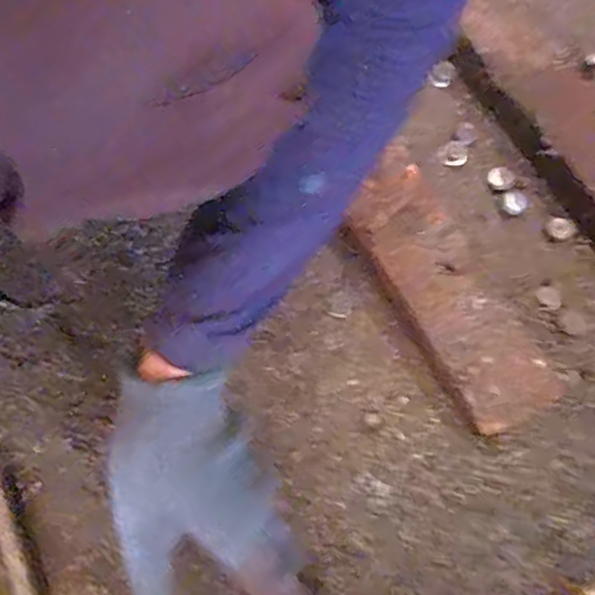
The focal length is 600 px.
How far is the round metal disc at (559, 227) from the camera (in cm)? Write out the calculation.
Edges: (544, 229), (577, 229)
Physical size: about 3.0 cm
Apparent size = 577 - 544 = 33 px
Depth = focal length * physical size / apparent size = 600 * 3.0 / 33 = 54.5 cm
